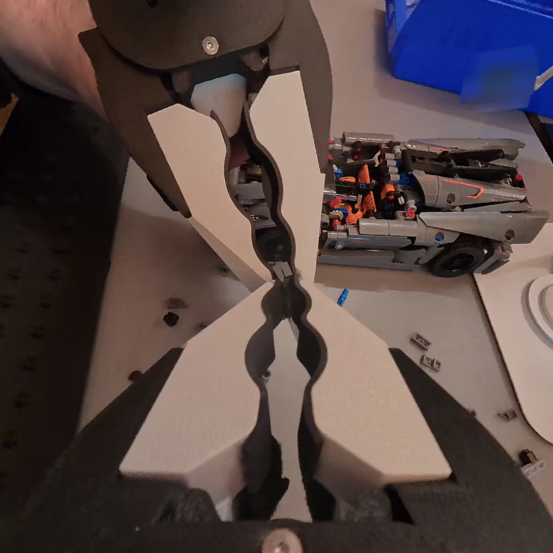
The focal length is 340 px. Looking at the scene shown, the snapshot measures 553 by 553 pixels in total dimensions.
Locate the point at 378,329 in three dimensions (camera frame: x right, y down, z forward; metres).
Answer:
(0.086, 0.046, 0.281)

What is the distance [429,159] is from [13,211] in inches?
12.84

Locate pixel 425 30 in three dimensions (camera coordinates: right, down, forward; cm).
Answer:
(17.7, -28.5, 43.4)

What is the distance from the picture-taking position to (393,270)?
31.6 centimetres

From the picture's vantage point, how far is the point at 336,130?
0.413 metres

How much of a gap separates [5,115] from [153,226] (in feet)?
1.740

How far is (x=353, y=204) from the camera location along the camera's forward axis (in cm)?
30.6

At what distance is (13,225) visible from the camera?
26.0cm

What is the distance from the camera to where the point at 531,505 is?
0.175 ft

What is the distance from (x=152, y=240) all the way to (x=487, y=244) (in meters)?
0.292

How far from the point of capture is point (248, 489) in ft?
0.659

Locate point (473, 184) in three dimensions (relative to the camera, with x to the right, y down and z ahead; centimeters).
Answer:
(16.2, -7.3, 28.5)

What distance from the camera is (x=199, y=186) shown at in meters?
0.148

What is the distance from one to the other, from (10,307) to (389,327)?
27.5cm

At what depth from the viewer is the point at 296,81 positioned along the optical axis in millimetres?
150

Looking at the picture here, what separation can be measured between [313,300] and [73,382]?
0.603 ft

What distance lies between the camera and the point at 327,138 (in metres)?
0.154
